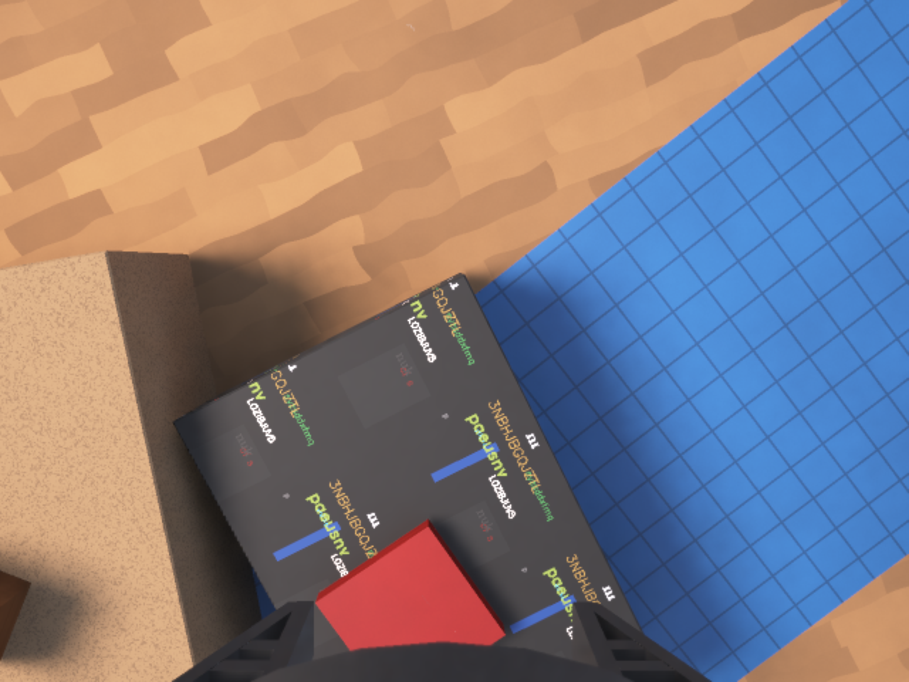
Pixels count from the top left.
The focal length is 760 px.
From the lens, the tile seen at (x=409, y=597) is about 0.309m away.
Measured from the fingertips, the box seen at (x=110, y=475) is 0.187m away.
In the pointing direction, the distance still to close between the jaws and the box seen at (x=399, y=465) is 0.161m.
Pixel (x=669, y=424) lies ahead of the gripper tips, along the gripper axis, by 0.233m.
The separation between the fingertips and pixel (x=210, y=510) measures 0.219m.
